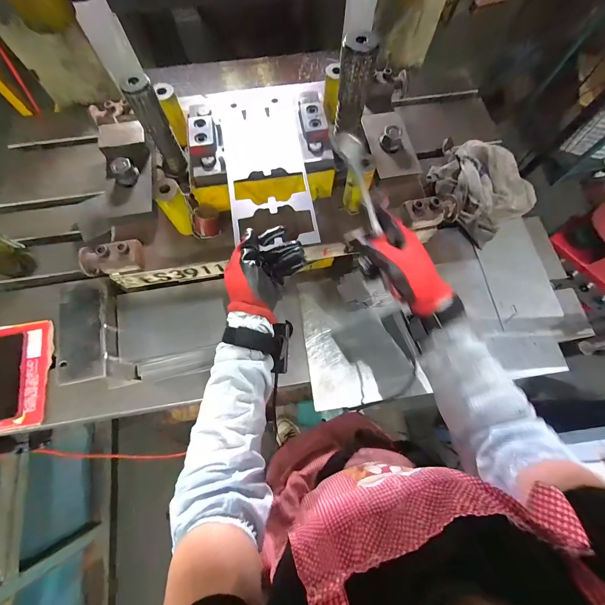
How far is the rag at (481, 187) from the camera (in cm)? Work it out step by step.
Endpoints: (452, 146), (508, 220)
Real span ≈ 20.9 cm
Span in the image = √((508 - 452)² + (220 - 146)²) = 93 px
Focal length ≈ 290 px
Depth = focal length × real span / span in the image = 290 × 20.9 / 93 = 65.2 cm
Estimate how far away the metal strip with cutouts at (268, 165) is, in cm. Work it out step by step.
Endpoints: (287, 85), (306, 245)
Real span ≈ 25.3 cm
Span in the image = √((306 - 287)² + (245 - 85)²) = 161 px
Depth = focal length × real span / span in the image = 290 × 25.3 / 161 = 45.6 cm
